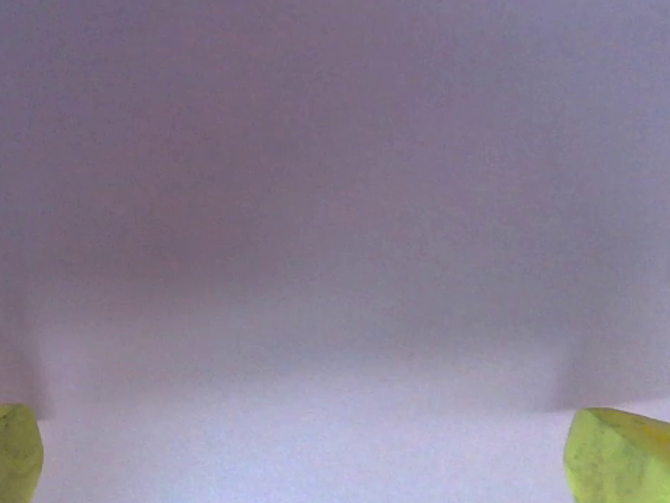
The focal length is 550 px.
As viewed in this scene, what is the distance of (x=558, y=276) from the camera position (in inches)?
3.70

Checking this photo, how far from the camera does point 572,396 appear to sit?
0.343ft

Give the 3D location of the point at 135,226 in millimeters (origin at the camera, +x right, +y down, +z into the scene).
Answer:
(-32, -4, 85)

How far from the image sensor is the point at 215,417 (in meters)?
0.101

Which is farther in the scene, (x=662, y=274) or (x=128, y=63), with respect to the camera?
(x=662, y=274)

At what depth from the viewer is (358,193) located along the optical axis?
0.086 m

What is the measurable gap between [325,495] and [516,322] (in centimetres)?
5.0

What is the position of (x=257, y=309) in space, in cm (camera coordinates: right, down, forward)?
(-1.3, 1.0, 9.3)

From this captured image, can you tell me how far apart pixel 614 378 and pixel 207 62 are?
0.291 ft

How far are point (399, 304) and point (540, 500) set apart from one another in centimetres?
5.4

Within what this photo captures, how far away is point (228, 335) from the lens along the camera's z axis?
0.094 metres

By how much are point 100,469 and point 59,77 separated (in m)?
0.073

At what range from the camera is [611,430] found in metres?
0.086

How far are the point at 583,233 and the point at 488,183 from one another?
1.9 cm

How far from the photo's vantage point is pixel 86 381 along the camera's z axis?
0.096 m

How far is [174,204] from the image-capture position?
84 millimetres

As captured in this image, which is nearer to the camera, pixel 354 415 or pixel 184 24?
pixel 184 24

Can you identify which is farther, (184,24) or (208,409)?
(208,409)

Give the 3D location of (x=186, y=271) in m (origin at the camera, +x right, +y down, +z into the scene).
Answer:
(-0.024, 0.003, 0.089)

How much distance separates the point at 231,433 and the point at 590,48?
0.087 meters

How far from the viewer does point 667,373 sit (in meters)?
0.104
